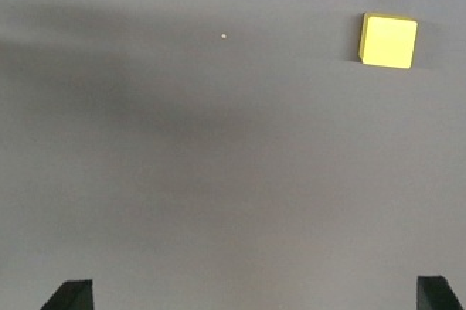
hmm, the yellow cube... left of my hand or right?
Right
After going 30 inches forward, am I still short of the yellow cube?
No
